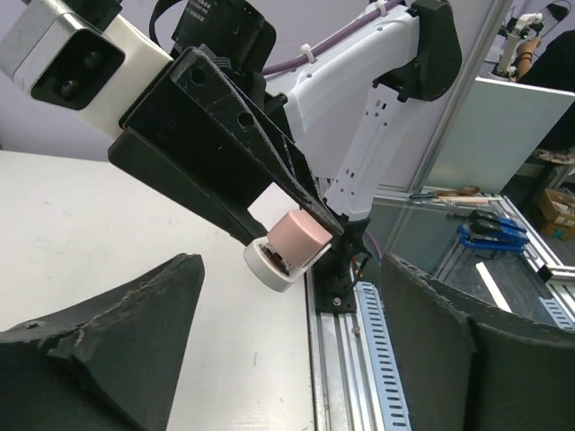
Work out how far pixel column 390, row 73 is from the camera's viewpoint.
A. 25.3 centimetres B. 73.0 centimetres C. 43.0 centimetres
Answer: C.
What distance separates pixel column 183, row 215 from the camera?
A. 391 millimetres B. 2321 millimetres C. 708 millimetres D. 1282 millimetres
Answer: C.
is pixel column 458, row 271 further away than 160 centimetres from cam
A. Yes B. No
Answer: B.
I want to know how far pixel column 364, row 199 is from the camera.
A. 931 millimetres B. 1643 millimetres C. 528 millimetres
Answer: C.
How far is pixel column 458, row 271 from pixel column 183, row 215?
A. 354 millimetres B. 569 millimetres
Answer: B.
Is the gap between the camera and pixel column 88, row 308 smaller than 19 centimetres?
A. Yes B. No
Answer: A.
